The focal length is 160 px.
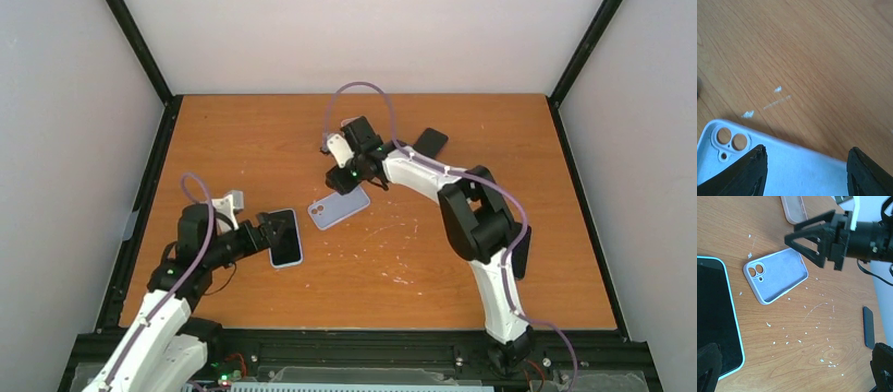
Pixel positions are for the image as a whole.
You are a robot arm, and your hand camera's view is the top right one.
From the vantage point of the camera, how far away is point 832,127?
0.473 feet

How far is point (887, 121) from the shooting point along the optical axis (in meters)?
0.14

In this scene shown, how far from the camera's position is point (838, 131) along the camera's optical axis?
14.3 cm

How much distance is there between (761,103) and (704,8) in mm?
138

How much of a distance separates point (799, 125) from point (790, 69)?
0.181 ft

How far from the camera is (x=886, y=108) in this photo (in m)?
0.14

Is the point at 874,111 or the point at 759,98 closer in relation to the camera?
the point at 874,111

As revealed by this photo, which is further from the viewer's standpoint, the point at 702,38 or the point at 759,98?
the point at 702,38

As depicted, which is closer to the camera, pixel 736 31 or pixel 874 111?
pixel 874 111

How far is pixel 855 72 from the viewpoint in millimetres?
150

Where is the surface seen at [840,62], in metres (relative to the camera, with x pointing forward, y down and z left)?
(0.154, -0.035, -0.044)

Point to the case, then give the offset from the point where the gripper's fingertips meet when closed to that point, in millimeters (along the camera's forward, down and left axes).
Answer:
[798, 172], offset (47, 34, 5)

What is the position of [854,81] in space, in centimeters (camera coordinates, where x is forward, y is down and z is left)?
(14.8, -1.5, -5.7)

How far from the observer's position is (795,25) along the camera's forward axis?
0.17 m

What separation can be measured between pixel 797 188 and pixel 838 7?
0.599 ft

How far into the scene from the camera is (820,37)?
0.533 ft

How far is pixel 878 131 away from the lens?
0.14m

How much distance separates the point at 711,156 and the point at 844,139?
126mm
